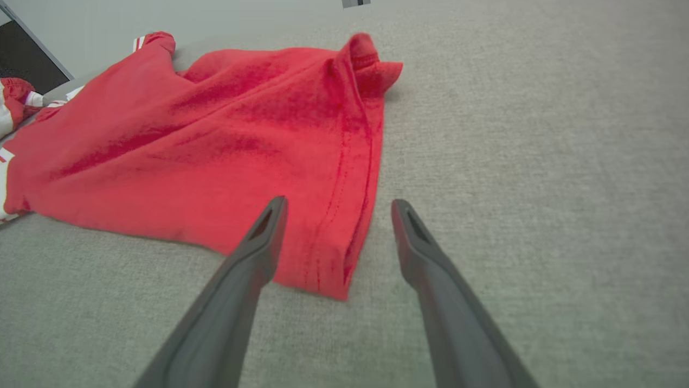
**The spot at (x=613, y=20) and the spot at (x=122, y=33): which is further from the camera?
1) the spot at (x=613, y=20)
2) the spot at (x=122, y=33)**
2

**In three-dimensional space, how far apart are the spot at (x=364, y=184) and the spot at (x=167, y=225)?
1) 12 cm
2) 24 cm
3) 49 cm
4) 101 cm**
1

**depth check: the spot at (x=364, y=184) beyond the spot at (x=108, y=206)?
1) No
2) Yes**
1

